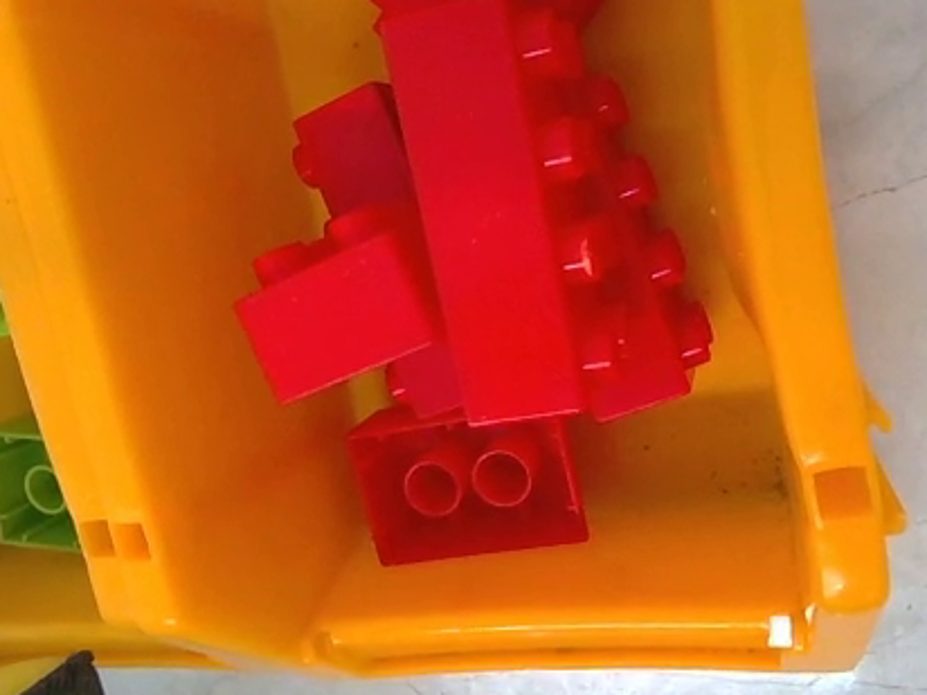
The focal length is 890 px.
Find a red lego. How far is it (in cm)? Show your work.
Location: (455, 489)
Endpoints: (363, 490), (571, 464)
Span in the image = √((571 − 363)² + (490 − 464)²) = 210 px
Actual span ≈ 4.7 cm
Distance from the camera = focal length × actual span / span in the image = 890 × 4.7 / 210 = 19.9 cm
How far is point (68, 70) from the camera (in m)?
0.141
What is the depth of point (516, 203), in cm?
13.1
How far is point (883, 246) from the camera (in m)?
0.179
